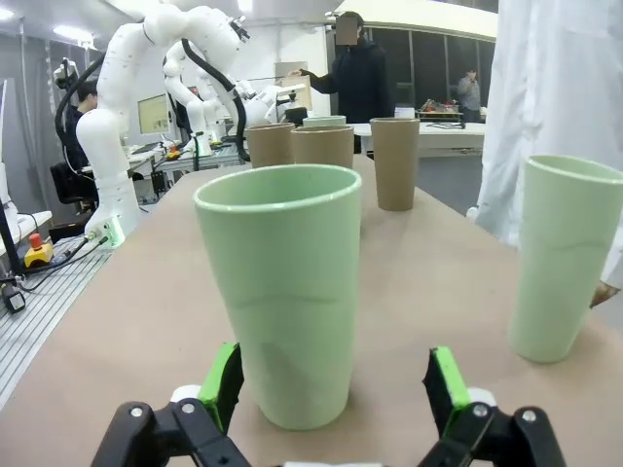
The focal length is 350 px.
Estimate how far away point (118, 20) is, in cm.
386.4
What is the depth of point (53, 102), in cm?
362.0
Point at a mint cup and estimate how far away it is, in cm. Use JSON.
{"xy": [279, 226], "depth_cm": 14.9}
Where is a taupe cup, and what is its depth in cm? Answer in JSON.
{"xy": [394, 135], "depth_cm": 54.9}
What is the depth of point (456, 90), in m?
5.919
